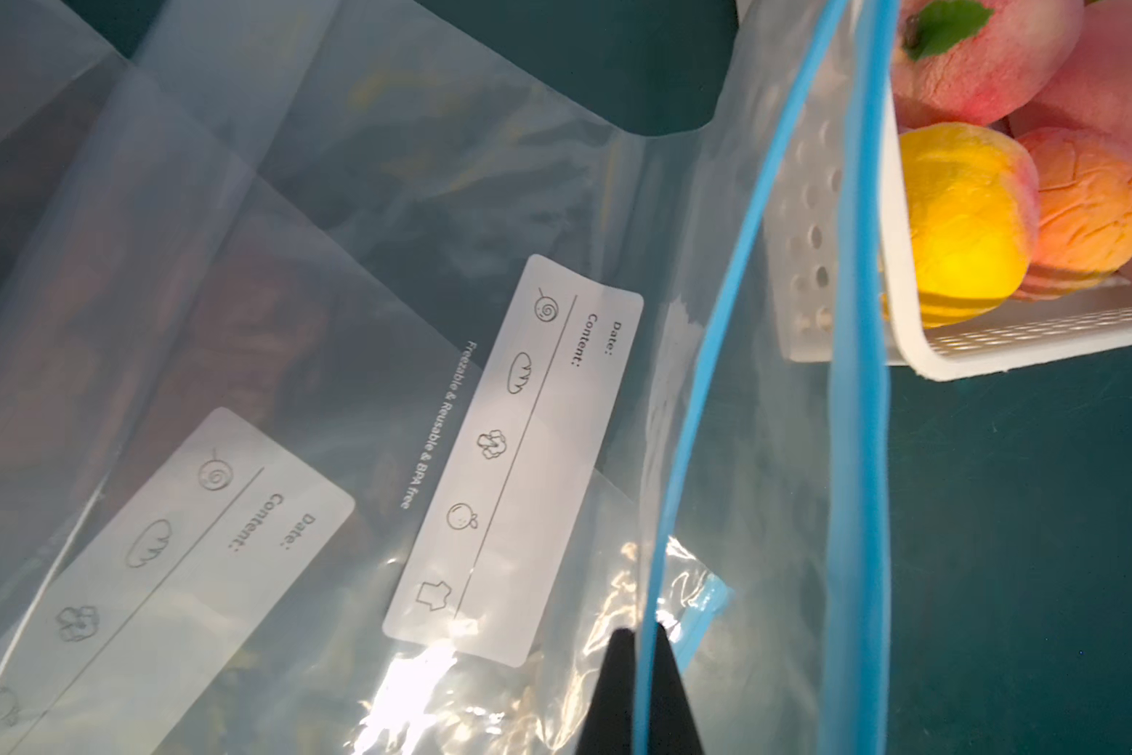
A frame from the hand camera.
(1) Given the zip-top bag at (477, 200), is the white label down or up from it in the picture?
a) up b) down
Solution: b
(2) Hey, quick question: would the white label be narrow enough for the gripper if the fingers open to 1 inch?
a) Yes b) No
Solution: b
